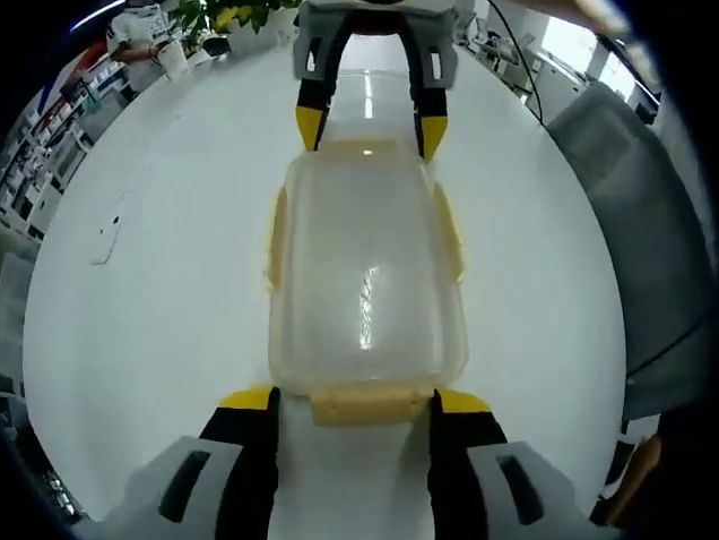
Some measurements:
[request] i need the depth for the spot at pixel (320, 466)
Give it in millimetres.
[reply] That's 100 millimetres.
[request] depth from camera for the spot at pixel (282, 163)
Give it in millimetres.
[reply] That's 182 millimetres.
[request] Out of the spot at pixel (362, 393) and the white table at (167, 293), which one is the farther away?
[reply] The white table at (167, 293) is further away.
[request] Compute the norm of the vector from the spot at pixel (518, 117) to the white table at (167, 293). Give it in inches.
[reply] It's about 18.5 inches.
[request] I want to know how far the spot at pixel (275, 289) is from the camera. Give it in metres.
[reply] Estimated at 0.136 metres.
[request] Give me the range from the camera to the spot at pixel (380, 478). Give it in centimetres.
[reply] I'd say 9.7 centimetres.
